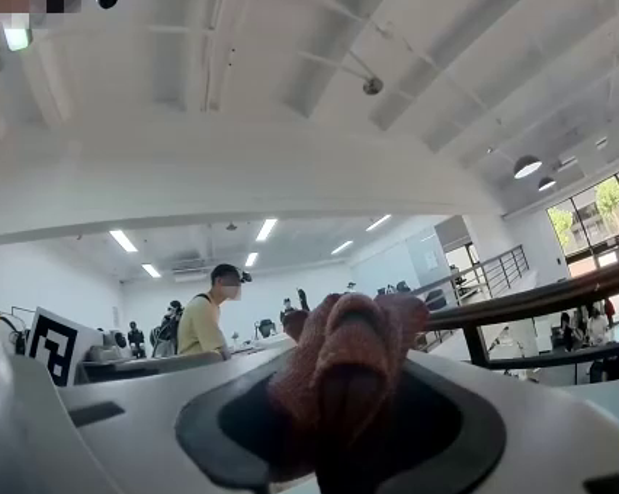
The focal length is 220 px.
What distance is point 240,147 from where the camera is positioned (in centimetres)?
224.8

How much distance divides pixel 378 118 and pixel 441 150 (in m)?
1.625

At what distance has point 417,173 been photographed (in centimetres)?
342.8

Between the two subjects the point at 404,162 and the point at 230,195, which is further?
the point at 404,162

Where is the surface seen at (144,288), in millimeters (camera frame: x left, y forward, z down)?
(4258, 5026, 1066)

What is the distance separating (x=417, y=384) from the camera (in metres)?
0.067

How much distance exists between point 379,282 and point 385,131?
409.2 centimetres

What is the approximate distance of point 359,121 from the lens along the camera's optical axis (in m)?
3.147

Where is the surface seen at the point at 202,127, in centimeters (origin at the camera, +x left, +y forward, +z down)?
(120.2, 213.9, -129.3)

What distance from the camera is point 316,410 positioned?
0.063 meters

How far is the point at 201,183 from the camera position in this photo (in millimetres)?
1976

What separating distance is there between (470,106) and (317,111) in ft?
9.270

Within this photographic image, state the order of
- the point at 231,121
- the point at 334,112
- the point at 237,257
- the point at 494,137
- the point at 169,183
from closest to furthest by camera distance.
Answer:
the point at 169,183, the point at 231,121, the point at 334,112, the point at 494,137, the point at 237,257

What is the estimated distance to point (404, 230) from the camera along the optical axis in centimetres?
548.4

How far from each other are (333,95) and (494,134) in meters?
3.536

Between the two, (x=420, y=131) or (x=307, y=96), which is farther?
(x=420, y=131)

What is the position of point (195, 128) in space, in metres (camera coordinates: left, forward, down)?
(1.268, 2.104, -1.262)

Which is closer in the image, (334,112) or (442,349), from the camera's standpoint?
(442,349)

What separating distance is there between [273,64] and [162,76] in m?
1.192

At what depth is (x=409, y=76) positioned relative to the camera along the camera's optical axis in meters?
2.408

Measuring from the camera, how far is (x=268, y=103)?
2.490m

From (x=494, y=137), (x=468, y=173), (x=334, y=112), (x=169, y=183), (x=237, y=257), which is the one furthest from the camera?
(x=237, y=257)

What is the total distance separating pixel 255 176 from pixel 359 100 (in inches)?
76.22
